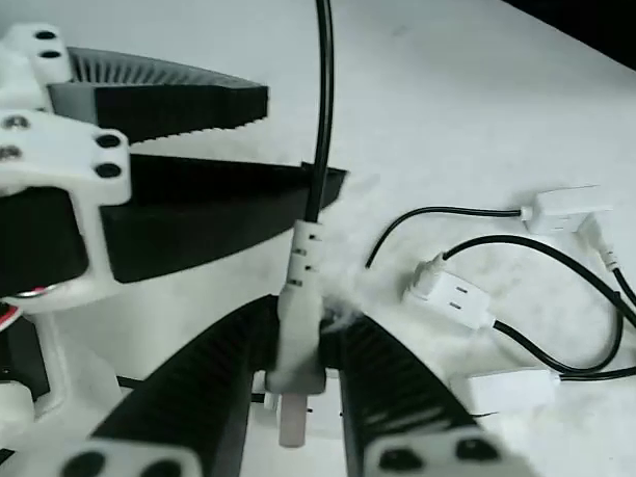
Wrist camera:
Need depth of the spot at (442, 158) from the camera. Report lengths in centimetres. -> 35.8 centimetres
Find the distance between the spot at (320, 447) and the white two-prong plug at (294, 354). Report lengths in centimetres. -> 16.0 centimetres
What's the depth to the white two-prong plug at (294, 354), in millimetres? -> 121 millimetres
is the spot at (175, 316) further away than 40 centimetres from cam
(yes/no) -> no
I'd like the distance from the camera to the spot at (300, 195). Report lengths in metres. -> 0.123 metres
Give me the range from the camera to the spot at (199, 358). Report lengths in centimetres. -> 10.4 centimetres
